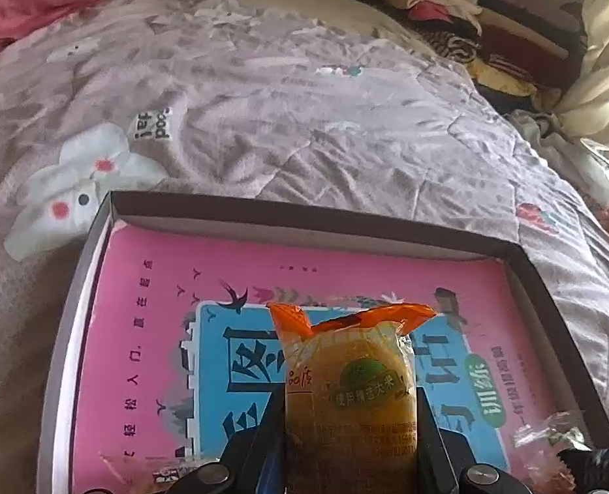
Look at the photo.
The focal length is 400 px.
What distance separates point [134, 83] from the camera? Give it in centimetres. 37.6
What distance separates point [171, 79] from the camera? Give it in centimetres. 40.4
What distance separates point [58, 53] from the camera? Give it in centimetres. 42.0
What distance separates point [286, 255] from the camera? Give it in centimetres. 25.4
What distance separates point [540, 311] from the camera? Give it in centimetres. 25.9
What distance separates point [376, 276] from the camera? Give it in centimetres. 26.2
